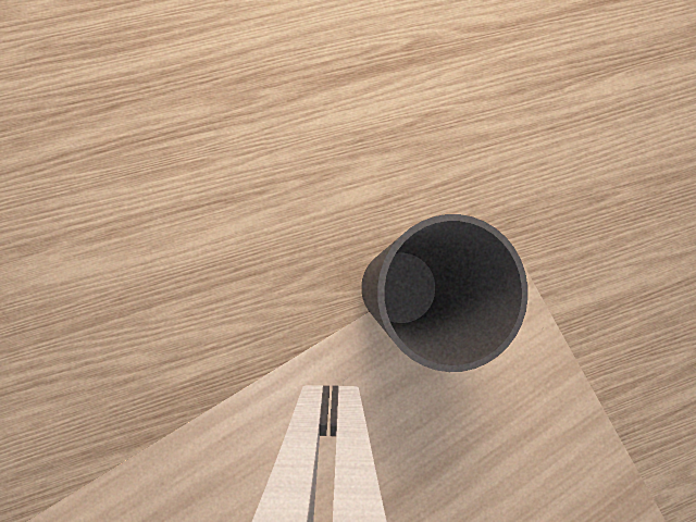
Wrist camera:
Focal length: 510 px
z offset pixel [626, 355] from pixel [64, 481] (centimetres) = 5.8
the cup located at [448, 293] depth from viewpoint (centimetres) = 29.8
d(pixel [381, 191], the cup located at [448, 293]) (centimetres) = 7.5
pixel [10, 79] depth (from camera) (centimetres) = 28.4
